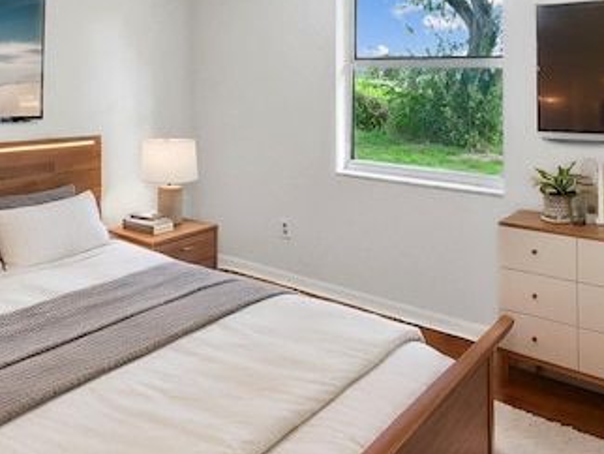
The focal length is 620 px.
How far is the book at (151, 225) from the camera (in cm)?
381.9
